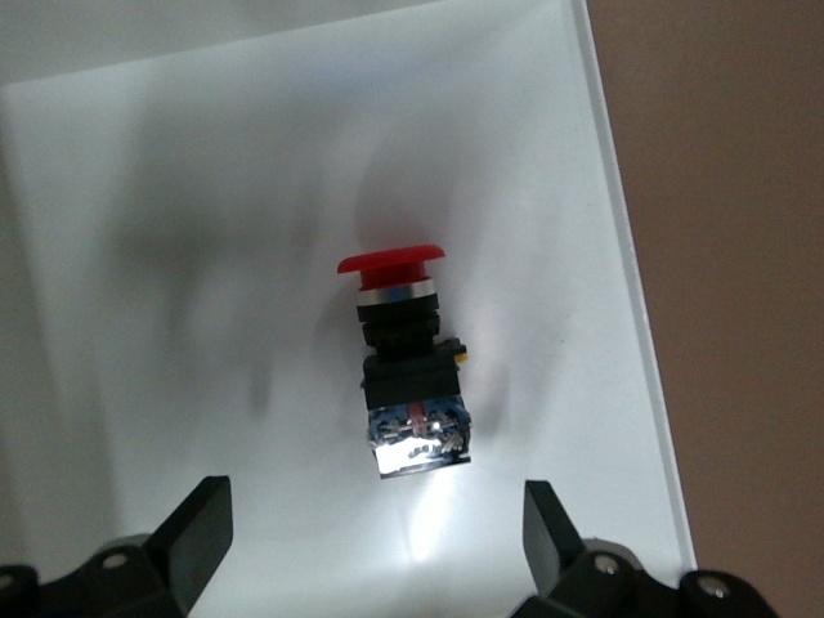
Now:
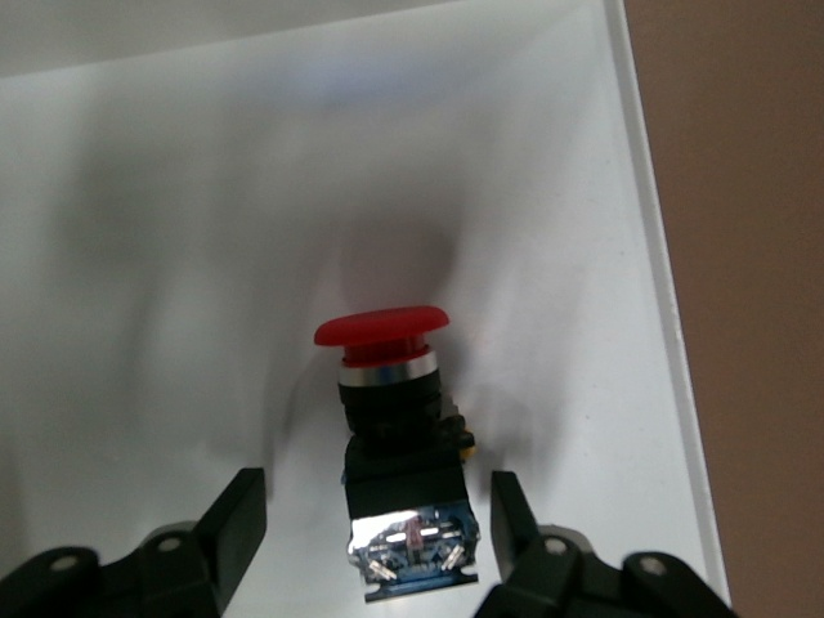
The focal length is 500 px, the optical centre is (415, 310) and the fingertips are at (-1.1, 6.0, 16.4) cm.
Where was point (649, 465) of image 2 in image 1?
[615, 381]
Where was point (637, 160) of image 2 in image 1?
[600, 127]
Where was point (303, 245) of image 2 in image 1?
[322, 200]
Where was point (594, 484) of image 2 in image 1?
[568, 398]
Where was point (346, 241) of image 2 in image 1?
[359, 196]
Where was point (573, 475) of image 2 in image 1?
[551, 391]
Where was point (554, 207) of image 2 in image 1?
[531, 167]
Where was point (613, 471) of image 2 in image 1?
[585, 387]
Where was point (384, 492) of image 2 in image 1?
[394, 389]
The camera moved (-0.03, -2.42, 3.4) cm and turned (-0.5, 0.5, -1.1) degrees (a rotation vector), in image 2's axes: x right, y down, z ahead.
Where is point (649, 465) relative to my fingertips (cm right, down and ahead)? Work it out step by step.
Match in image 1: (615, 381)
Lens distortion: small
Without the rotation = (615, 381) rotated by (0.5, -0.5, 1.1) degrees = (608, 380)
Parallax in y = 380 - 465 = -85 px
Pixels from centre = 380 - 310 = 70 px
Depth = (focal length * move down - pixels from centre * move ahead) / parallax = (500 * (-2.42) - 70 * 3.4) / (-85) = (-1210 - 238) / (-85) = -1448 / (-85) = 17.0 cm
Right of the camera = (x - centre x) * depth / focal length = (649 - 415) * 17.0 / 500 = 8.0 cm
Down from the camera = (y - centre y) * depth / focal length = (465 - 310) * 17.0 / 500 = 5.3 cm
From the fingertips = (right, down, depth) - fingertips = (8.0, 5.3, 17.0) - (-1.1, 6.0, 16.4) = (9.1, -0.7, 0.6) cm
Between the fingers? no
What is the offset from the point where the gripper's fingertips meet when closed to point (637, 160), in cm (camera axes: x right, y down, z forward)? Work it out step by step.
Match in image 1: (600, 127)
Lens distortion: small
Without the rotation = (600, 127) rotated by (0.5, -0.5, 1.1) degrees = (599, 126)
Parallax in x = 599 - 637 = -38 px
Pixels from centre = 599 - 415 = 184 px
Depth = (focal length * move right - pixels from centre * move ahead) / parallax = (500 * (-0.03) - 184 * 3.4) / (-38) = (-15 - 625.6) / (-38) = -640.6 / (-38) = 16.9 cm
Right of the camera = (x - centre x) * depth / focal length = (637 - 415) * 16.9 / 500 = 7.5 cm
Down from the camera = (y - centre y) * depth / focal length = (160 - 310) * 16.9 / 500 = -5.1 cm
From the fingertips = (right, down, depth) - fingertips = (7.5, -5.1, 16.9) - (-1.1, 6.0, 16.4) = (8.6, -11.1, 0.5) cm
Between the fingers? no
